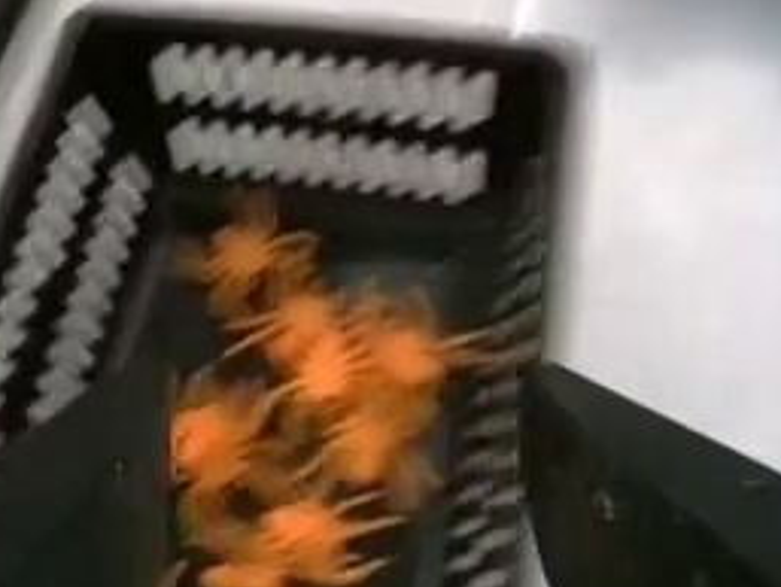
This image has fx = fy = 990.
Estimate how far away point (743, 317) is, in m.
0.217
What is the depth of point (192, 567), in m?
0.201
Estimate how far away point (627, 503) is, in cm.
8.0
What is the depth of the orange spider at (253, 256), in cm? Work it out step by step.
Physical size: about 2.3 cm
Edge pixels: (210, 300), (279, 231)
Apparent size = sqrt((279 - 210)^2 + (300 - 231)^2) = 98 px
Depth = focal length * physical size / apparent size = 990 * 2.3 / 98 = 23.2 cm
